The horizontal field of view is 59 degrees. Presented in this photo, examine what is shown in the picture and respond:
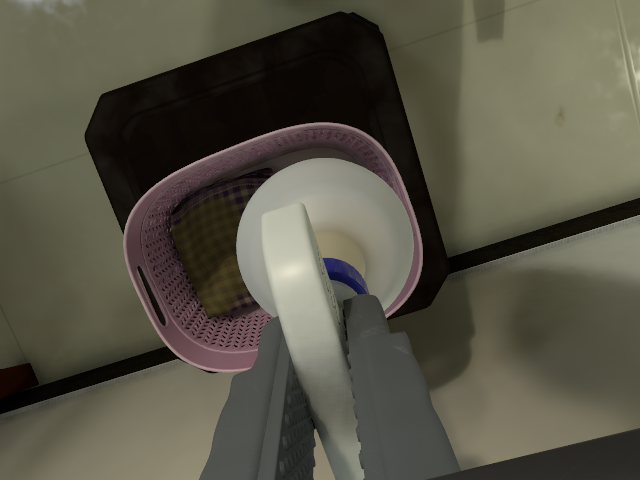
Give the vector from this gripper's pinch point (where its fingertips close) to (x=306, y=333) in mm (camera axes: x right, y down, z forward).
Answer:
(-6, -8, -39)

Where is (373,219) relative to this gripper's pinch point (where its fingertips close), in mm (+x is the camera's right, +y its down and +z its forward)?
(23, -42, 85)

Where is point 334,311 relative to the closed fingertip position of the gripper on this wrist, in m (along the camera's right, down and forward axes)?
(0.001, -0.013, -0.029)

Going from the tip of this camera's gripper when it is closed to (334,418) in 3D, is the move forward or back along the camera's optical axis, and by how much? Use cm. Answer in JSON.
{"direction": "back", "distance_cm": 3.6}

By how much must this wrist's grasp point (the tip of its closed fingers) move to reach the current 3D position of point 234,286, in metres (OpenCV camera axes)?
(-0.083, 0.011, 0.346)

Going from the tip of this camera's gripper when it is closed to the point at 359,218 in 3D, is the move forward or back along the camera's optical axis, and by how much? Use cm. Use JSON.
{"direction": "forward", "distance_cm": 8.3}

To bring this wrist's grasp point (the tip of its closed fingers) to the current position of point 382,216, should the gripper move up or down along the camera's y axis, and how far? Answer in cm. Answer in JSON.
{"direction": "up", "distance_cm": 4.3}

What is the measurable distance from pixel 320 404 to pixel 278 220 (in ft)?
0.169

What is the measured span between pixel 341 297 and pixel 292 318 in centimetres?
4.7

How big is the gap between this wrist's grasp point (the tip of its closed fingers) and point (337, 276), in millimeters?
24

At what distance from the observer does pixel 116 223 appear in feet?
3.365

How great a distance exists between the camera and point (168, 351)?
3.410 feet

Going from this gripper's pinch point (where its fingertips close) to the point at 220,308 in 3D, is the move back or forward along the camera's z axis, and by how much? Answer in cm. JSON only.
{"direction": "forward", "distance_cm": 34.0}

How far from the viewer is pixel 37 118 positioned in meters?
0.986

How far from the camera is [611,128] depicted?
991mm

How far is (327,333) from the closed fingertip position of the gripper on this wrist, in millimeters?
40

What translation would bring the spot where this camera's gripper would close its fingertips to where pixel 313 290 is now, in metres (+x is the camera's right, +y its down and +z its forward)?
(-0.005, -0.019, -0.038)

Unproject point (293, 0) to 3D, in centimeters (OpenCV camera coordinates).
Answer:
(-4.4, -40.2, 94.6)

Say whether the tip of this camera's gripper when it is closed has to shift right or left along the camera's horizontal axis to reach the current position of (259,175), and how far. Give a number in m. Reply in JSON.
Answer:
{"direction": "left", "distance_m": 0.059}

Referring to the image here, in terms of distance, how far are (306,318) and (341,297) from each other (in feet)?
0.154
